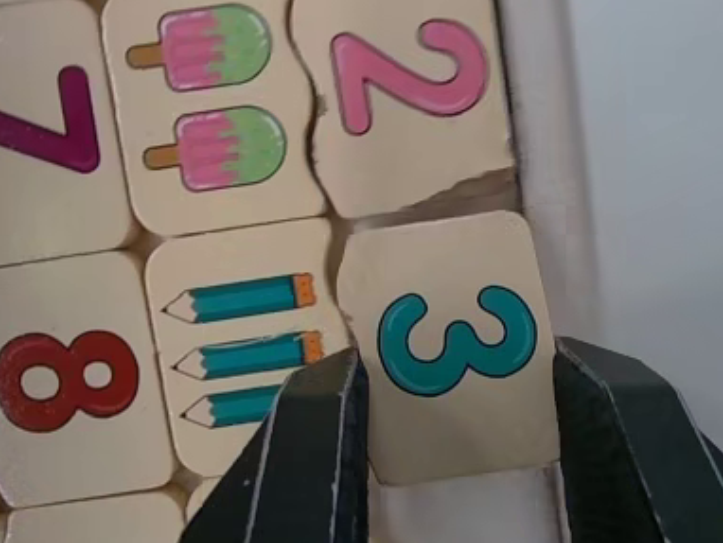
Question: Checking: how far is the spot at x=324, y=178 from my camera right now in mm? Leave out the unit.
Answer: 106

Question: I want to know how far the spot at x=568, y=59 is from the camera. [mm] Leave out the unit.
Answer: 108

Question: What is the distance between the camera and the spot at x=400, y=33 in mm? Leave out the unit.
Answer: 105

